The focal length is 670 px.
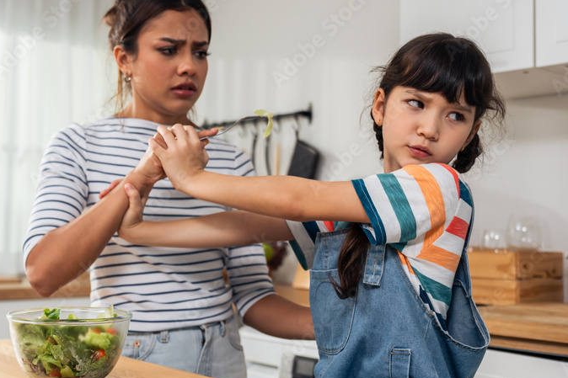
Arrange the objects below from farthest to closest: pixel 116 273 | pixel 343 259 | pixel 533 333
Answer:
pixel 533 333
pixel 116 273
pixel 343 259

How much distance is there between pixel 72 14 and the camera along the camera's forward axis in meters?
3.29

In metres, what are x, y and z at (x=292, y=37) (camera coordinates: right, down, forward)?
(0.04, -0.69, 3.00)

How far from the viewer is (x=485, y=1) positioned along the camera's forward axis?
2004 mm

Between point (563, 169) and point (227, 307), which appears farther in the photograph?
point (563, 169)

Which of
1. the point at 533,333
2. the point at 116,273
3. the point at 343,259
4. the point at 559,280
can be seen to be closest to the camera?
the point at 343,259

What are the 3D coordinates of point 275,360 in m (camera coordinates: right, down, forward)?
(-0.03, 0.57, 2.24)

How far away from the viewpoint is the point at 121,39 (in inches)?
48.2

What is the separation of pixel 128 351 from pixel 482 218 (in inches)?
60.3

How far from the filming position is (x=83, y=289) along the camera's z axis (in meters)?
2.80

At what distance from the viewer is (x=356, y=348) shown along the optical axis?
887 millimetres

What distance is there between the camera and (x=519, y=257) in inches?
76.5

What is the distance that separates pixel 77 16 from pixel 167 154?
104 inches

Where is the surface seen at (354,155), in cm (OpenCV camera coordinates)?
(28, -13, 267)

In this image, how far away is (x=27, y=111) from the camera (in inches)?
122

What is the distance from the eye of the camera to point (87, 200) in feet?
3.74

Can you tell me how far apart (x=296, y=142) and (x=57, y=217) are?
1.91 m

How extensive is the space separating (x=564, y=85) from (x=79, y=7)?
2.35 metres

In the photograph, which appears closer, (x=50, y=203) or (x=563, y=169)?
(x=50, y=203)

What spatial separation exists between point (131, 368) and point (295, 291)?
5.45ft

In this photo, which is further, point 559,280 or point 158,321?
point 559,280

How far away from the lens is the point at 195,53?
3.96 feet

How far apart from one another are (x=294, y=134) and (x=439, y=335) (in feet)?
6.93
